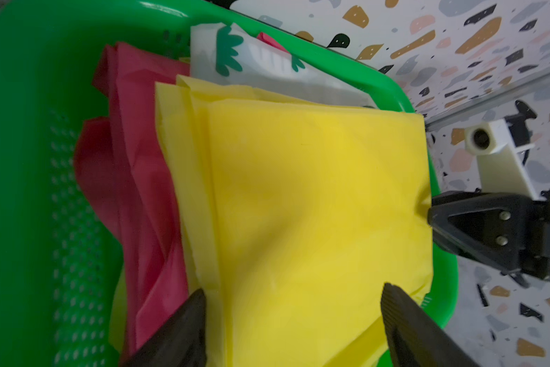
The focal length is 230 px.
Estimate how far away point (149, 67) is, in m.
0.129
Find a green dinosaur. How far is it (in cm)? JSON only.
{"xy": [229, 40], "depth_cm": 13.9}
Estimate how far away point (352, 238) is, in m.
0.150
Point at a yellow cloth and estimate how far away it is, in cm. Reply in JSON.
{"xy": [303, 182], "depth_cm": 13.3}
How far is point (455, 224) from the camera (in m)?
0.218
